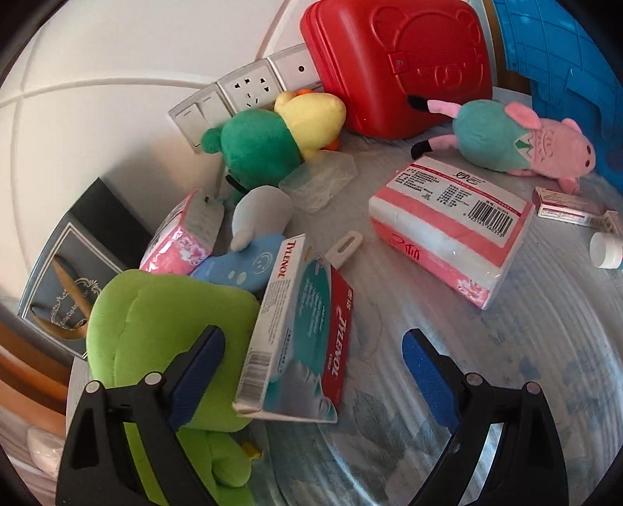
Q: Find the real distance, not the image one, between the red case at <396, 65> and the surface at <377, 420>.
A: Straight line: 34.0 centimetres.
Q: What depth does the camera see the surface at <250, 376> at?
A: 10.2 centimetres or so.
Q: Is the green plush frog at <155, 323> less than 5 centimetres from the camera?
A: nope
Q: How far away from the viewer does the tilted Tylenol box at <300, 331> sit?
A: It's 12.2 centimetres away.
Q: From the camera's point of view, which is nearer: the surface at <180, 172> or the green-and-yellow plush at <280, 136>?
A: That would be the green-and-yellow plush at <280, 136>.
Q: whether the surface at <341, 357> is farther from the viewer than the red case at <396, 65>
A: nope
